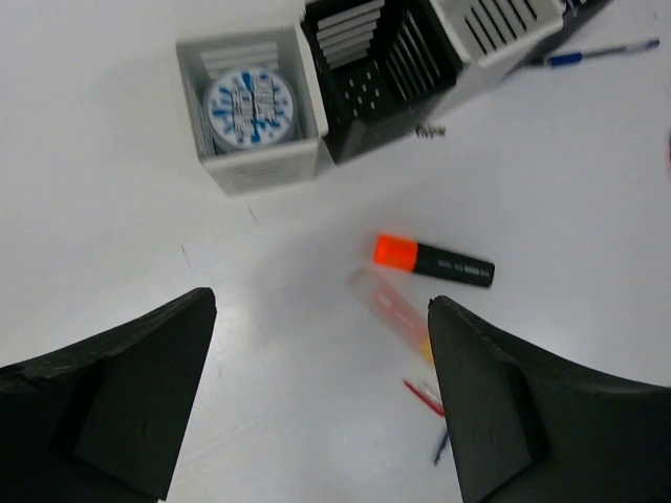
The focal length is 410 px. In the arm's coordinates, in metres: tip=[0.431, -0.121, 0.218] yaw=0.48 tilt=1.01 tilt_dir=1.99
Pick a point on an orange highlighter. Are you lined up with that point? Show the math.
Orange highlighter: pixel (404, 254)
Spot straight below the gripper: (305, 305)
Error right in the image ~ 0.080 m
Error up in the image ~ 0.043 m
Image right, in the arm's axes = (cos(yaw), sin(yaw)) = (cos(0.48), sin(0.48)) = (0.887, 0.462)
Image up, in the arm's axes = (-sin(yaw), cos(yaw)) = (-0.462, 0.887)
Move = error right * image right + error up * image up = 0.080 * (0.887, 0.462) + 0.043 * (-0.462, 0.887) = (0.051, 0.075) m
Goal = tip + move = (0.431, -0.121) + (0.051, 0.075) = (0.482, -0.046) m
Length of the move = sqrt(0.051**2 + 0.075**2) = 0.091 m
Lined up (within 0.02 m)? 0.091 >= 0.02, so no
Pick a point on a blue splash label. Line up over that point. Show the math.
Blue splash label: pixel (250, 100)
Spot straight below the gripper: (305, 305)
Error right in the image ~ -0.042 m
Error up in the image ~ 0.140 m
Image right, in the arm's axes = (cos(yaw), sin(yaw)) = (cos(0.48), sin(0.48)) = (0.887, 0.462)
Image up, in the arm's axes = (-sin(yaw), cos(yaw)) = (-0.462, 0.887)
Move = error right * image right + error up * image up = -0.042 * (0.887, 0.462) + 0.140 * (-0.462, 0.887) = (-0.102, 0.105) m
Goal = tip + move = (0.431, -0.121) + (-0.102, 0.105) = (0.329, -0.016) m
Length of the move = sqrt((-0.102)**2 + 0.105**2) = 0.146 m
Lined up to begin with (within 0.02 m)? 0.146 >= 0.02, so no
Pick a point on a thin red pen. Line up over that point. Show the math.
Thin red pen: pixel (432, 403)
Spot straight below the gripper: (305, 305)
Error right in the image ~ 0.110 m
Error up in the image ~ -0.083 m
Image right, in the arm's axes = (cos(yaw), sin(yaw)) = (cos(0.48), sin(0.48)) = (0.887, 0.462)
Image up, in the arm's axes = (-sin(yaw), cos(yaw)) = (-0.462, 0.887)
Move = error right * image right + error up * image up = 0.110 * (0.887, 0.462) + (-0.083) * (-0.462, 0.887) = (0.136, -0.023) m
Goal = tip + move = (0.431, -0.121) + (0.136, -0.023) = (0.567, -0.144) m
Length of the move = sqrt(0.136**2 + (-0.023)**2) = 0.138 m
Lined up to begin with (within 0.02 m)? 0.138 >= 0.02, so no
